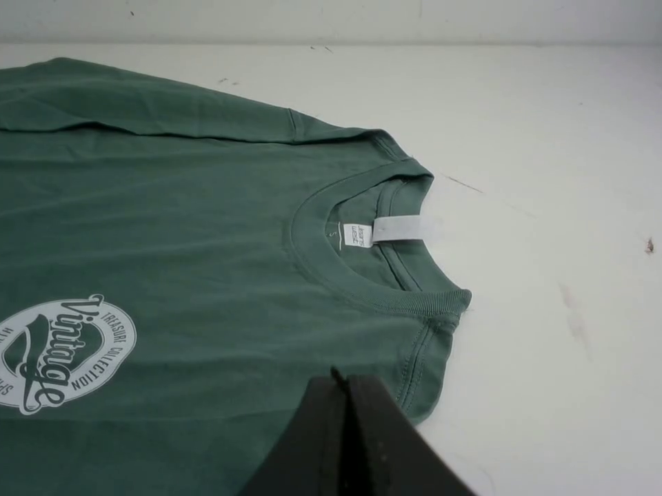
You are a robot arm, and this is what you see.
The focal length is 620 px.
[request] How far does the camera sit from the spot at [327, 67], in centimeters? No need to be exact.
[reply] 71
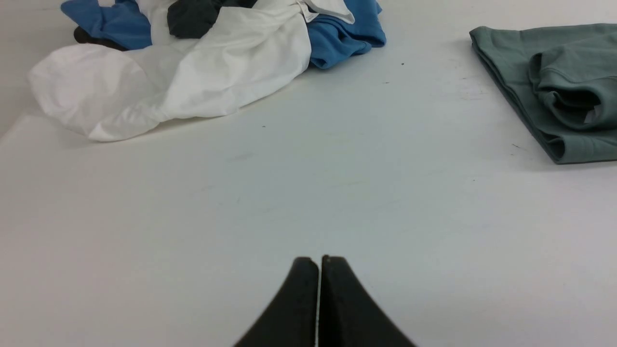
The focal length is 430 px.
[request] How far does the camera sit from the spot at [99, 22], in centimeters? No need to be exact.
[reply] 58
